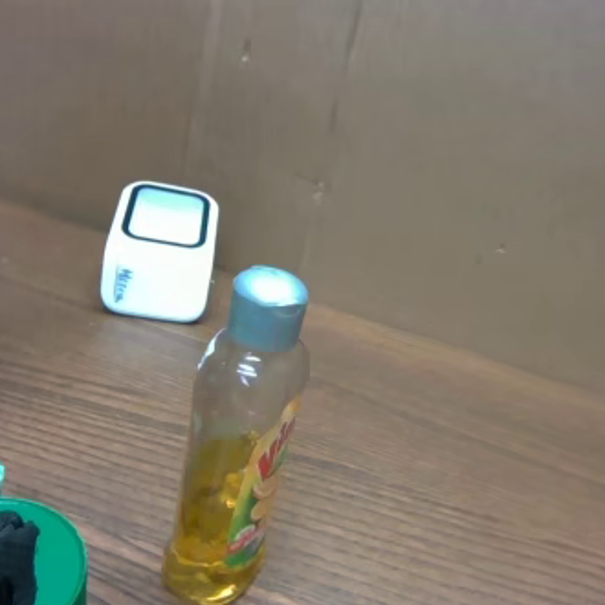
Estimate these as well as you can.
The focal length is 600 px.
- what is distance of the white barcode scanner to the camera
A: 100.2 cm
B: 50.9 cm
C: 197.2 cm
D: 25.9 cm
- B
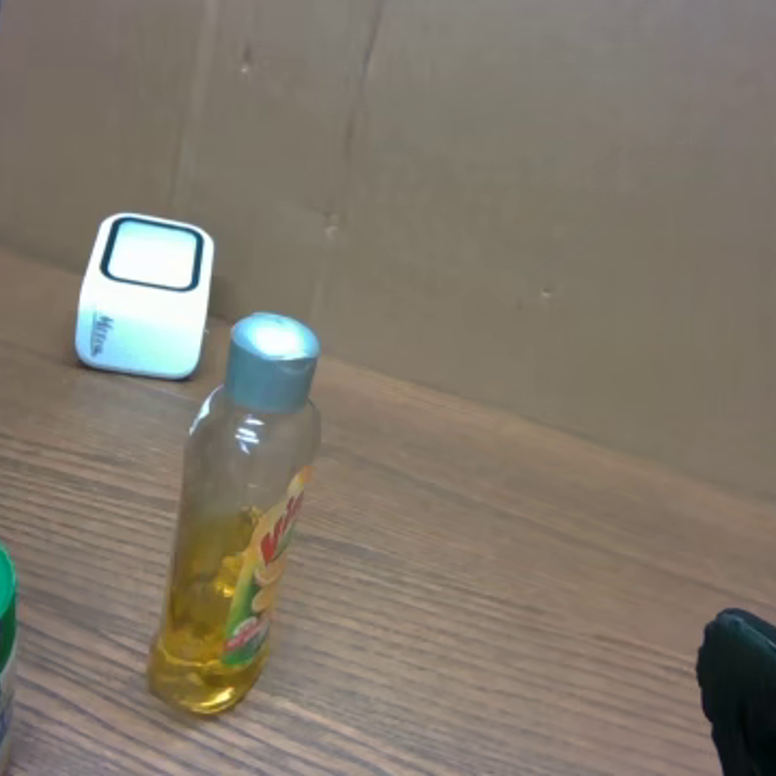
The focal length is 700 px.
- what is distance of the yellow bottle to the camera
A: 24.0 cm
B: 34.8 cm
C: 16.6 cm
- A
